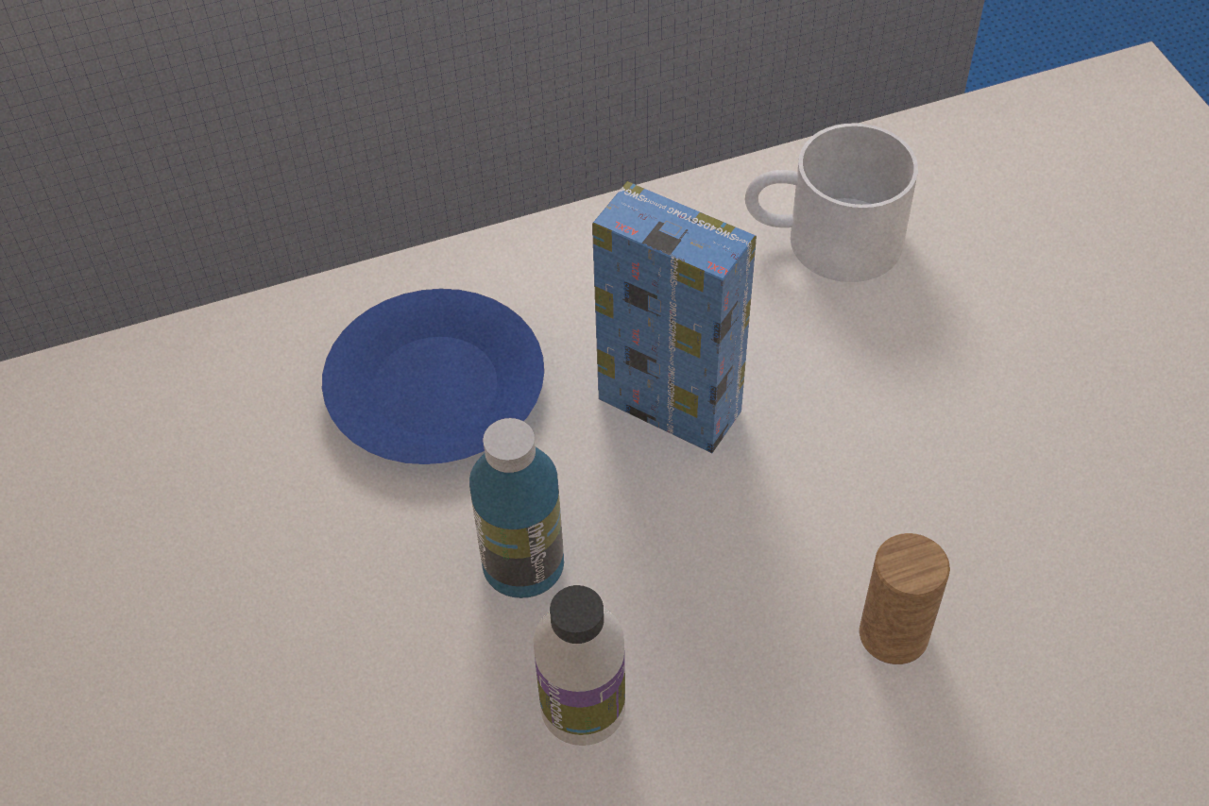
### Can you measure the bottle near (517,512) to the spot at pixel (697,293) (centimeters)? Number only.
17.3

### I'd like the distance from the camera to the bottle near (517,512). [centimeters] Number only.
94.0

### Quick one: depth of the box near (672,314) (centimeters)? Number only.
99.2

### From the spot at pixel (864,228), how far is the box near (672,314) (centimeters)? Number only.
21.0

